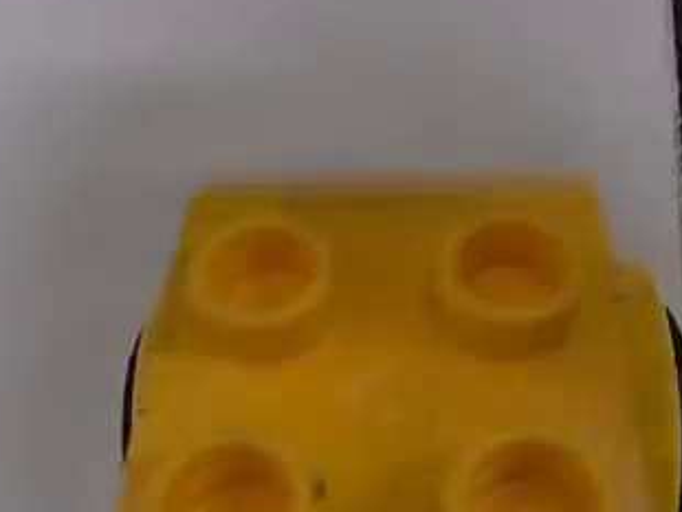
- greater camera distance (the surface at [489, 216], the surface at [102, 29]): surface at [102, 29]
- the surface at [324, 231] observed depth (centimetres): 8.7
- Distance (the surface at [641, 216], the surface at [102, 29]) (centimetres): 11.5
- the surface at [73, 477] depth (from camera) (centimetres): 11.8
